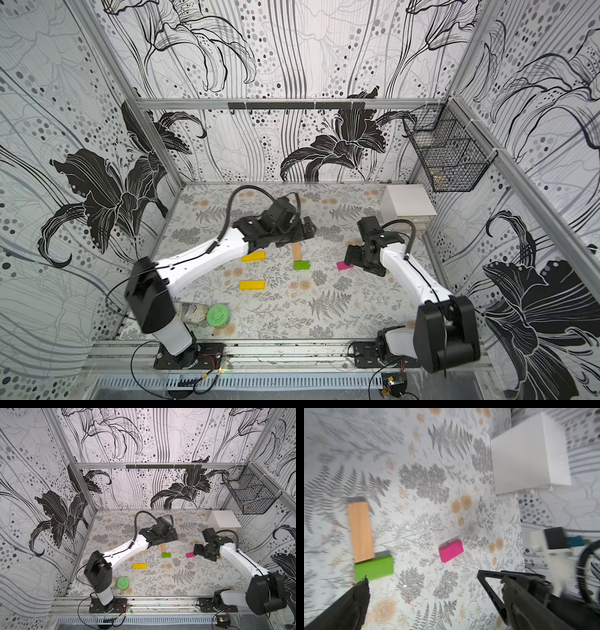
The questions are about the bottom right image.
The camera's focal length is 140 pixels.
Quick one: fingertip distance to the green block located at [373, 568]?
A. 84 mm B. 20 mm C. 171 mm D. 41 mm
C
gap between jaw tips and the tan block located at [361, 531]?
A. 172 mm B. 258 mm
A
